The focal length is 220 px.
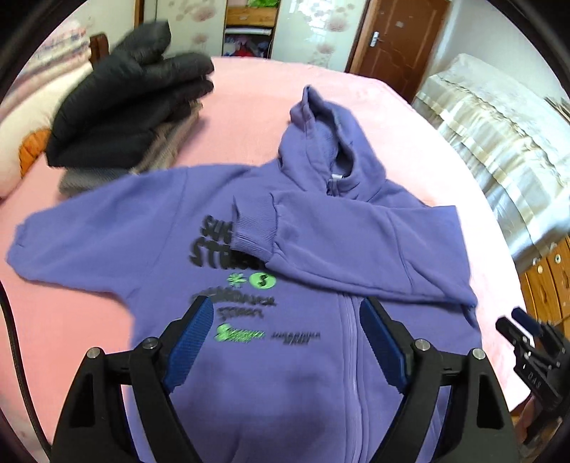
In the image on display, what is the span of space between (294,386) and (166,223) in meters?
0.24

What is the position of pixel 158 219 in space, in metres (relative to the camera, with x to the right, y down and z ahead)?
(-0.163, -0.029, 0.250)

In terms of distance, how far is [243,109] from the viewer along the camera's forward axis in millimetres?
500

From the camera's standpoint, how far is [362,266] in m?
0.25

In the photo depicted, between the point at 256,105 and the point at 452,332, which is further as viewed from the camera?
the point at 256,105

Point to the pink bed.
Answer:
[256,93]

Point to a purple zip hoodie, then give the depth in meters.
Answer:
(149, 227), 0.242 meters

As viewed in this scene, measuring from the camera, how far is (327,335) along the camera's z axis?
0.21m

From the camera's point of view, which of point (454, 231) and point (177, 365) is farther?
point (454, 231)

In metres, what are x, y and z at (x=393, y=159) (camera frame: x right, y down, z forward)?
(0.242, -0.182, 0.420)

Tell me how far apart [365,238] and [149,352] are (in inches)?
10.78

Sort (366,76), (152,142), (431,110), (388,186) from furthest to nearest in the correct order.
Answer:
(366,76) > (431,110) > (388,186) > (152,142)

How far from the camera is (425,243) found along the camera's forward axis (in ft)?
0.97

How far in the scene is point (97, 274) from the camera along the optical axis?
0.19 meters

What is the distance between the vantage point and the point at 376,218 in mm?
305

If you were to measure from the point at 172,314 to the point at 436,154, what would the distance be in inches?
28.93

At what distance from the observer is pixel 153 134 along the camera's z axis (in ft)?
0.86

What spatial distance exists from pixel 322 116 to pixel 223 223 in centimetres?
33.4

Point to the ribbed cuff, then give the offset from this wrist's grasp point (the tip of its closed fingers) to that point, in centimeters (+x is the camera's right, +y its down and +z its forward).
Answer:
(255, 233), offset (-3.4, -4.4, 12.7)

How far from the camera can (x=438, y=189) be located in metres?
0.39
